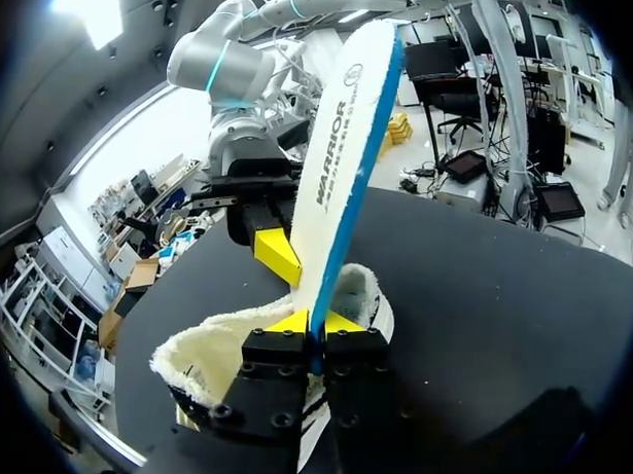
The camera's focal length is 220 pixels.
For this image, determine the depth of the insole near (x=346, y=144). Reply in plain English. The camera depth at the insole near (x=346, y=144) is 7.8 centimeters.
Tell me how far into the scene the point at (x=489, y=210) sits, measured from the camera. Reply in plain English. The camera is separated from the point at (x=489, y=210) by 84.9 centimeters.
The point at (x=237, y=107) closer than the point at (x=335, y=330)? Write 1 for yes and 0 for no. 0
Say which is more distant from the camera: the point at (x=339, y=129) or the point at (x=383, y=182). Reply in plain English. Comparing the point at (x=339, y=129) with the point at (x=383, y=182), the object at greater depth is the point at (x=383, y=182).
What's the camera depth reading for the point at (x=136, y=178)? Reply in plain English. The distance between the lens and the point at (x=136, y=178) is 295.1 centimeters.
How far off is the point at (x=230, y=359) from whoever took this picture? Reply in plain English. The distance between the lens and the point at (x=230, y=359) is 12.0 centimeters.
